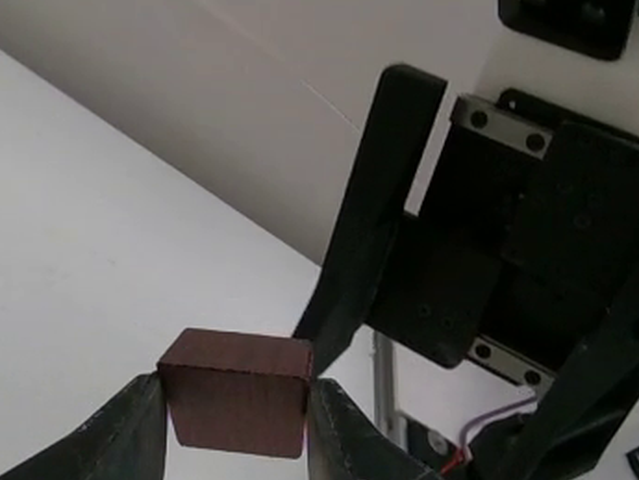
nearest to cam (the spot at (365, 375)|the spot at (630, 460)):
The spot at (365, 375).
nearest to cam (the spot at (195, 391)|the spot at (556, 101)):
The spot at (195, 391).
nearest to cam (the spot at (52, 65)|the spot at (619, 458)):
The spot at (52, 65).
3D distance between the spot at (619, 458) and the spot at (195, 391):
44.7 inches.
depth of the spot at (71, 176):
25.5 inches.
Euclidean the spot at (52, 65)–the spot at (365, 375):
18.2 inches.
point-to-point distance the spot at (556, 101)–the spot at (630, 460):
42.1 inches.
